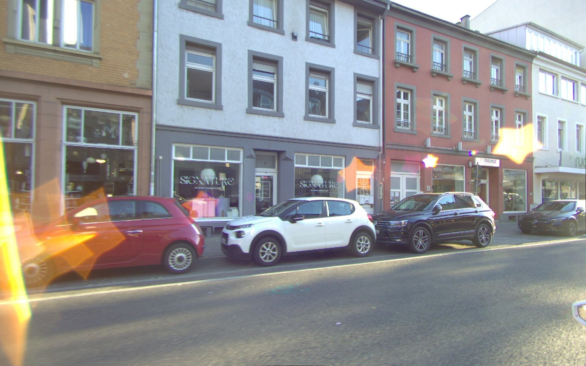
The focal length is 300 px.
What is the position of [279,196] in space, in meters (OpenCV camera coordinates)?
(-0.62, 0.42, 11.52)

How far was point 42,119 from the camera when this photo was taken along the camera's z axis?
327 inches

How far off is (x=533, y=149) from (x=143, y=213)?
22449mm

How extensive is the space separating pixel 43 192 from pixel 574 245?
15.3m

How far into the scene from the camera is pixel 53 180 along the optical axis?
8.41 meters

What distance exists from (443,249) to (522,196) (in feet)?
46.4

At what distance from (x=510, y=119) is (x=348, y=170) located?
1216 cm

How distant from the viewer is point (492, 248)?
28.3ft

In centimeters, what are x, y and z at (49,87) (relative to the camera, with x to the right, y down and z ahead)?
(-686, -262, 839)

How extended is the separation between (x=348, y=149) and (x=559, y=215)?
29.6 ft

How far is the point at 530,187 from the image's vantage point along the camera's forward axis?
61.4 ft

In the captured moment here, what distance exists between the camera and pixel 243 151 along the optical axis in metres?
10.8

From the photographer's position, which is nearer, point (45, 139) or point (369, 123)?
point (45, 139)

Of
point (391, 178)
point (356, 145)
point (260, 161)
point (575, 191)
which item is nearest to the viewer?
point (260, 161)

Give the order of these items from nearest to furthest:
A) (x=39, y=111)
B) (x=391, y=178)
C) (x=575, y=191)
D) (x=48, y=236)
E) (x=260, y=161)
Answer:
(x=48, y=236) < (x=39, y=111) < (x=260, y=161) < (x=391, y=178) < (x=575, y=191)

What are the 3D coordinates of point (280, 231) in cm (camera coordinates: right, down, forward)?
(-32, 100, 670)

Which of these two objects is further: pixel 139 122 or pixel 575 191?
pixel 575 191

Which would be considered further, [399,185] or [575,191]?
[575,191]

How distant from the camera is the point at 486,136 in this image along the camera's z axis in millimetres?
16864

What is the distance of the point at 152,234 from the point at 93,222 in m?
0.97

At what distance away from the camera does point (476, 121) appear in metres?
16.5

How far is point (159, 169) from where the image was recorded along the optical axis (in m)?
9.57

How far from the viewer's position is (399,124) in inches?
562
